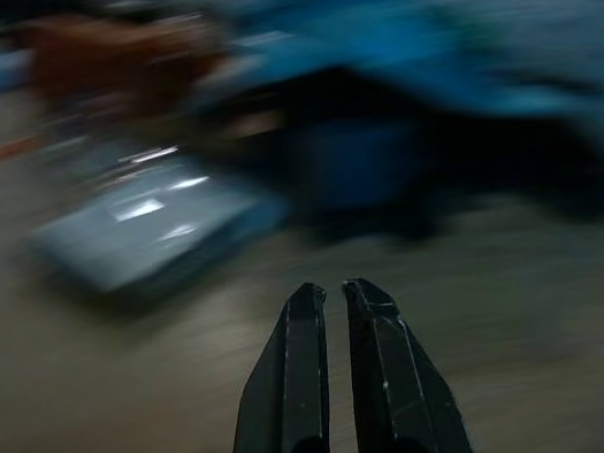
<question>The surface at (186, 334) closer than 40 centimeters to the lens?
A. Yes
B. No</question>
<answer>A</answer>
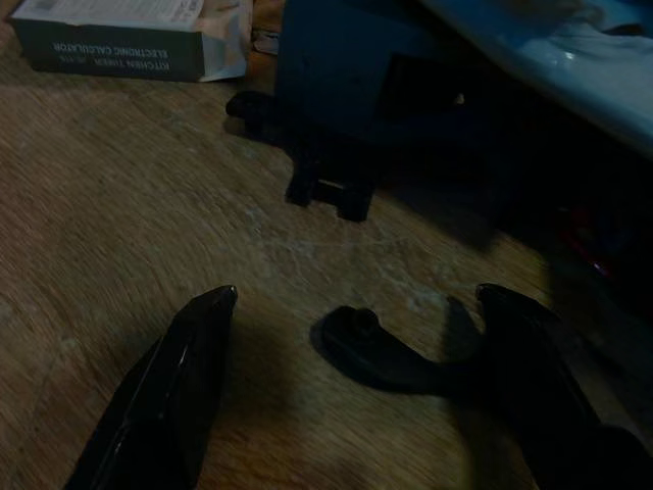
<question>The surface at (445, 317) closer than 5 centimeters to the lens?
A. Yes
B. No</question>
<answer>B</answer>
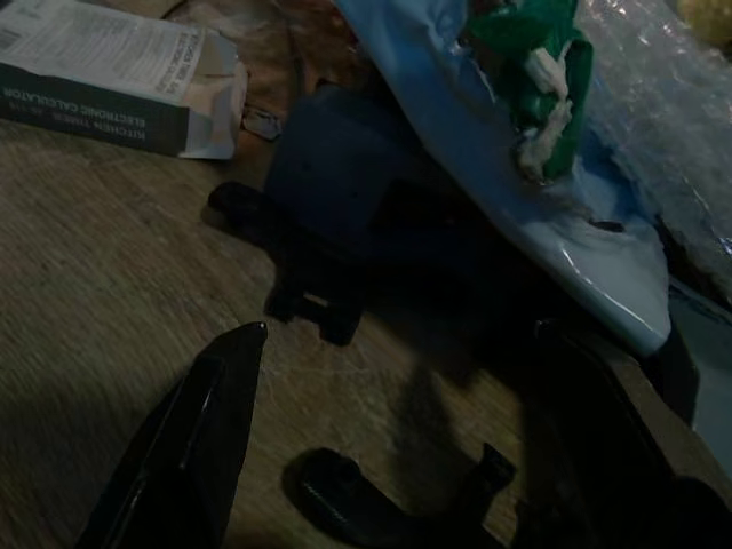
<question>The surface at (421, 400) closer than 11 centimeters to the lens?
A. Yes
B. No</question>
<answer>B</answer>
